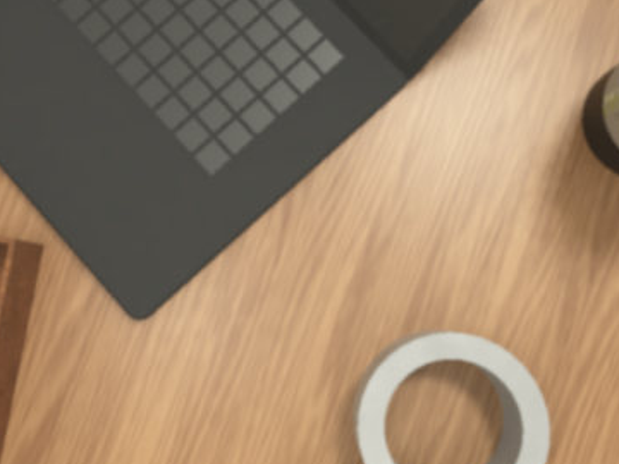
Looking through the camera, the spot at (x=59, y=54) is about 547 mm away.
A string stretched from the spot at (x=26, y=169) to the spot at (x=521, y=408) would measure 326 mm.
By my estimate, the spot at (x=24, y=14) is 549 mm from the camera.
The spot at (x=26, y=169) is at a depth of 542 mm.
